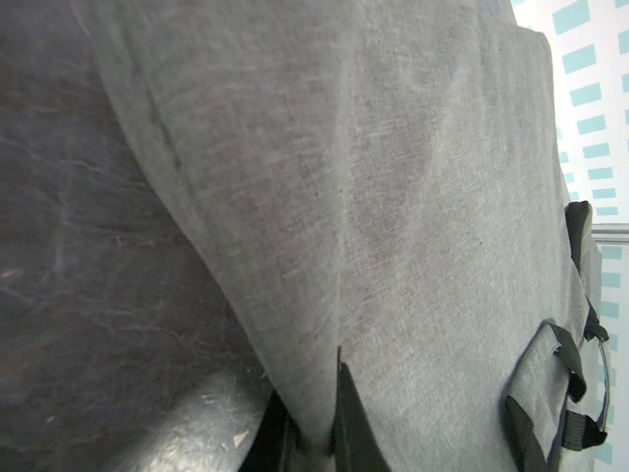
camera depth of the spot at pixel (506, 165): 206 mm
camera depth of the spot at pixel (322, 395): 81 mm
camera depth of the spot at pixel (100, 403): 78 mm
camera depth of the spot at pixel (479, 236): 172 mm
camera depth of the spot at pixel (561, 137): 461 mm
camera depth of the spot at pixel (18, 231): 66 mm
